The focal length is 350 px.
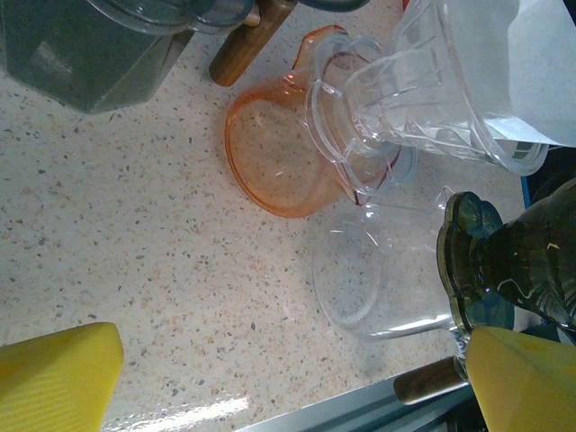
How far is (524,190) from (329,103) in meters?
0.648

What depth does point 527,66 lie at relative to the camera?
6.90 inches

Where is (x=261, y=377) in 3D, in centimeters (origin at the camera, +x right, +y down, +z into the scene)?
(-1.8, 11.1, 23.8)

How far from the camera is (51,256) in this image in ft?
0.567

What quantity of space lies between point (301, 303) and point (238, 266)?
63mm

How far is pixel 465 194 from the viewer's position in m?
0.220

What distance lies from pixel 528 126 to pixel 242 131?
18.4 cm

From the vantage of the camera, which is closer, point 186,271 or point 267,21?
point 267,21

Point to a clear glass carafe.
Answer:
[378,280]

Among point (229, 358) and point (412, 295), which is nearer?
point (229, 358)

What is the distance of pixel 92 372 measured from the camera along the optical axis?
0.267ft

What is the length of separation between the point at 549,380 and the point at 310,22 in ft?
1.115

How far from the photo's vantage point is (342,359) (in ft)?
0.948

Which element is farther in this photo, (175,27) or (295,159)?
(295,159)

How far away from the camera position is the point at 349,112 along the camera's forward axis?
0.599 ft

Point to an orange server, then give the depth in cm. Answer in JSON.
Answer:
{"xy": [271, 162], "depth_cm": 27.2}

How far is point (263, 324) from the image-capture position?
24.6 centimetres

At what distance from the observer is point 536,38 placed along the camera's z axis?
172 millimetres

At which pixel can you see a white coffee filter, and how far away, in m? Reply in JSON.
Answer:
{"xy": [540, 63], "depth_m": 0.173}

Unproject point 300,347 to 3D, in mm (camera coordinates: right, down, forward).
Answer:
(9, 99, 263)
